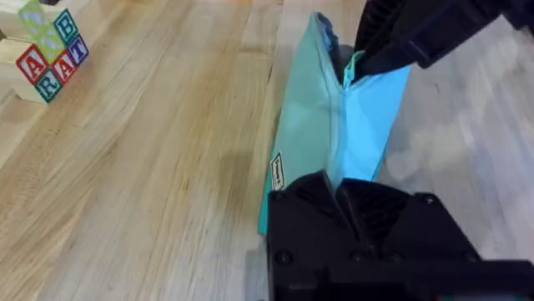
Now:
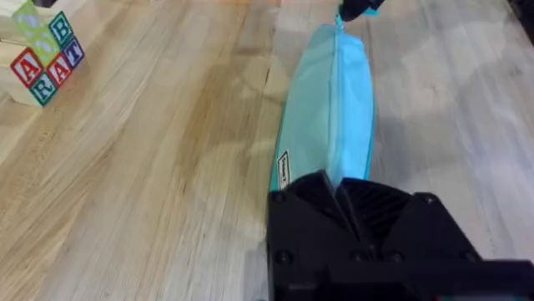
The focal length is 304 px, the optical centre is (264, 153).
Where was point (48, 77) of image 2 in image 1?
[53, 74]
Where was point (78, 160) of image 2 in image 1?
[83, 157]
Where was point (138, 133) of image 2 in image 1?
[141, 130]
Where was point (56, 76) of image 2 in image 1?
[61, 73]
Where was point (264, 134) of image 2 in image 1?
[266, 132]
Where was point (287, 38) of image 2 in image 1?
[290, 35]
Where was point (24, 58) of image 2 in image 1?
[30, 55]
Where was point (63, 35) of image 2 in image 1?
[68, 32]
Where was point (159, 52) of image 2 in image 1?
[163, 49]
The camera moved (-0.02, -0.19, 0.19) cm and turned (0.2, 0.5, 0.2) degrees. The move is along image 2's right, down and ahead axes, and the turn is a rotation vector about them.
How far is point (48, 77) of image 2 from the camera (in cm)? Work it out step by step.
Match in image 1: (53, 74)
Lens distortion: small
Corrected for the turn = (53, 74) rotated by (-0.2, -0.5, -0.2) degrees = (49, 75)
Parallax in y = 75 - 77 = -2 px, too small to triangulate
Depth by eye ≈ 32.6 cm
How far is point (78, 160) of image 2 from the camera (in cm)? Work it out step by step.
Match in image 1: (83, 157)
Lens distortion: small
Corrected for the turn = (83, 157) rotated by (-0.2, -0.5, -0.2) degrees = (79, 159)
Parallax in x = 79 - 78 = 1 px, too small to triangulate
Depth by eye ≈ 29.5 cm
